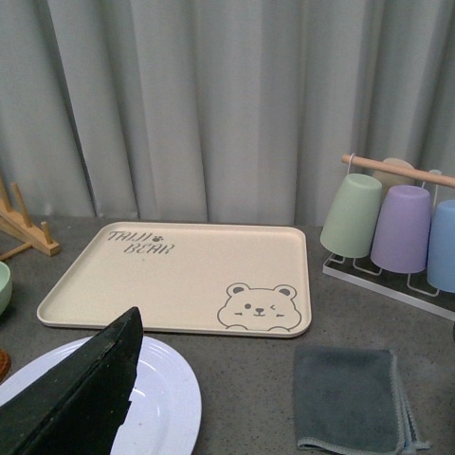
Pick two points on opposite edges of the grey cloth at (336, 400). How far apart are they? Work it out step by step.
Actual size ≈ 12.3 cm
Endpoints: (294, 400), (407, 400)
Size in pixels = 407 − 294 = 113 px
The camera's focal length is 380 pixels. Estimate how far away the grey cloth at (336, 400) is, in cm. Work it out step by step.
Distance from the camera = focal length × actual size ÷ size in pixels = 380 × 12.3 ÷ 113 = 41.4 cm
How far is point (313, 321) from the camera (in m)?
0.53
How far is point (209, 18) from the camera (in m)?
0.59
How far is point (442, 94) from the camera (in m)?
0.68
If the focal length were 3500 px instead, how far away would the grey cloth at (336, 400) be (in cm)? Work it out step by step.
Distance from the camera = focal length × actual size ÷ size in pixels = 3500 × 12.3 ÷ 113 = 381.0 cm
